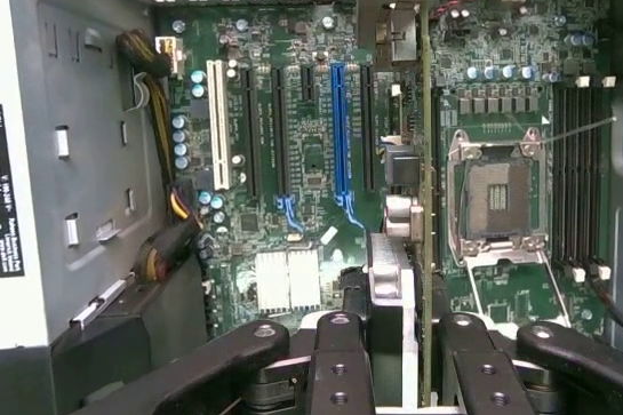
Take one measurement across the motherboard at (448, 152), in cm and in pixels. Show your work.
True size ≈ 31.6 cm
Opposite edges: (175, 155), (607, 151)
Size in the image = sqrt((607 - 175)^2 + (155 - 151)^2) = 432 px
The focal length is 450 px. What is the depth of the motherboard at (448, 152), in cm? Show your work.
Depth = focal length * true size / size in the image = 450 * 31.6 / 432 = 32.9 cm
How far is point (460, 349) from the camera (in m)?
0.09
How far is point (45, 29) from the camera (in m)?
0.18
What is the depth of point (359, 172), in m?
0.32
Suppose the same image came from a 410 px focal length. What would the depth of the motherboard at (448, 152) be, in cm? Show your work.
Depth = focal length * true size / size in the image = 410 * 31.6 / 432 = 30.0 cm
